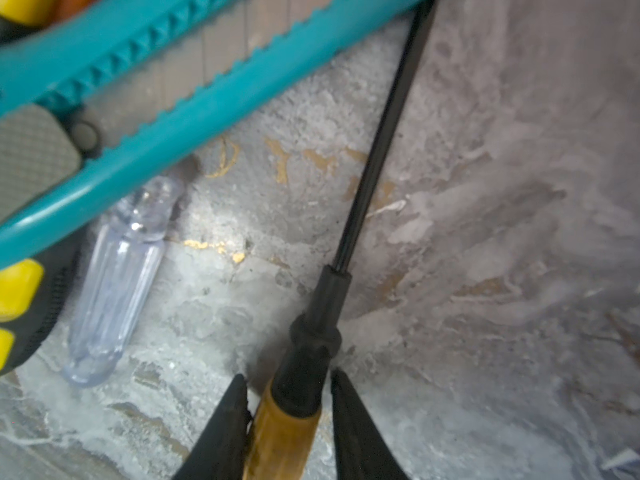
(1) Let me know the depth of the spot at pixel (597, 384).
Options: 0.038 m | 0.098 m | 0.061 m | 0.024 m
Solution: 0.098 m
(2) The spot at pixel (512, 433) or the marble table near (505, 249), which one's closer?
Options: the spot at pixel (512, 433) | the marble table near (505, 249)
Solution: the marble table near (505, 249)
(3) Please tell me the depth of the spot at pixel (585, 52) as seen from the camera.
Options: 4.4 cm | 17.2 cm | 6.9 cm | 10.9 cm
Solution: 6.9 cm
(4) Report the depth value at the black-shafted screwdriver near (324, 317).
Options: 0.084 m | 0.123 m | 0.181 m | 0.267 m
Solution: 0.084 m
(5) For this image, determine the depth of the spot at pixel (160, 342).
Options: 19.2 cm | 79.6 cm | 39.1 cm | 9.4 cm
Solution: 9.4 cm
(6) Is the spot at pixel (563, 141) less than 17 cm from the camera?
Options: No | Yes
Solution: Yes
